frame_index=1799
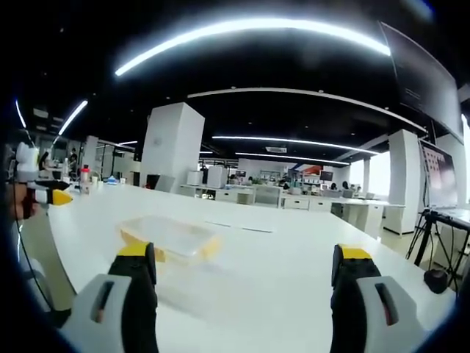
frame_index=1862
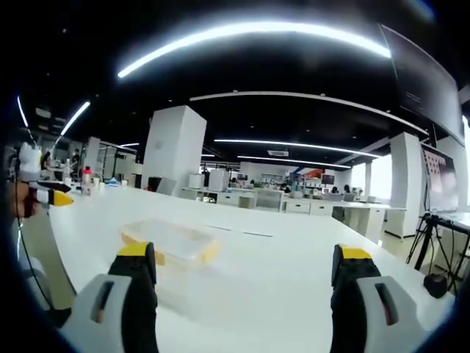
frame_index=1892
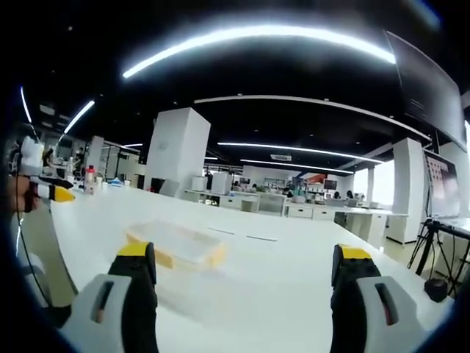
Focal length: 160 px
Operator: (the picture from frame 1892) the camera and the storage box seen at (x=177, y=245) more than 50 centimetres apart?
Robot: No.
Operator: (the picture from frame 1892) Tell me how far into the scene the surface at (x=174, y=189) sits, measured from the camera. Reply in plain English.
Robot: The distance from the camera to the surface at (x=174, y=189) is 187.9 centimetres.
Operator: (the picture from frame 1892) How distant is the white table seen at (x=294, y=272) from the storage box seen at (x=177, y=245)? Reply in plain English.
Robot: Measured point to point, the storage box seen at (x=177, y=245) and the white table seen at (x=294, y=272) are 27.2 centimetres apart.
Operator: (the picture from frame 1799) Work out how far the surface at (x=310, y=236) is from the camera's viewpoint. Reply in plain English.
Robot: From where the picture was taken, the surface at (x=310, y=236) is about 52.9 centimetres away.
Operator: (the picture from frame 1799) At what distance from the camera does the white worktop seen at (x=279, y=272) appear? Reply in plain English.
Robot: The z-distance from the camera to the white worktop seen at (x=279, y=272) is 28.0 centimetres.
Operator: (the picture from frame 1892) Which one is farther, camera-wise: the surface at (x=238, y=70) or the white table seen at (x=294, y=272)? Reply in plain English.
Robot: Given the surface at (x=238, y=70) and the white table seen at (x=294, y=272), the farther one from the lens is the surface at (x=238, y=70).
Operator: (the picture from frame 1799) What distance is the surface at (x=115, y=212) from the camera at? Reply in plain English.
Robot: The surface at (x=115, y=212) sits 47.8 centimetres from the camera.
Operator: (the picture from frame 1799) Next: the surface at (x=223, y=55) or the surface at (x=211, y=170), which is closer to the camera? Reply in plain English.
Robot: Comparing the surface at (x=223, y=55) and the surface at (x=211, y=170), the smaller distance from the camera belongs to the surface at (x=223, y=55).
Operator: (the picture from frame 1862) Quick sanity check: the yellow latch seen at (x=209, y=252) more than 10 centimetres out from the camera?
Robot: Yes.
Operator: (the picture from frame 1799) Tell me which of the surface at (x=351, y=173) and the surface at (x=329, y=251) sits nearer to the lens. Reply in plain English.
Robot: Of the two, the surface at (x=351, y=173) and the surface at (x=329, y=251), the one nearest the camera is the surface at (x=329, y=251).
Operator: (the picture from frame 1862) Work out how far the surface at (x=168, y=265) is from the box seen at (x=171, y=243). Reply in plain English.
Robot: Taking depth into account, the surface at (x=168, y=265) and the box seen at (x=171, y=243) are 4.9 centimetres apart.
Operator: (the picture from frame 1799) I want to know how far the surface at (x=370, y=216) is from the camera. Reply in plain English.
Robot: The range from the camera to the surface at (x=370, y=216) is 201.0 centimetres.
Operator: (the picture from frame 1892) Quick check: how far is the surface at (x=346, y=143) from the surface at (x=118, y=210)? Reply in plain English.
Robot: A straight line from the surface at (x=346, y=143) to the surface at (x=118, y=210) would be 536.5 centimetres long.
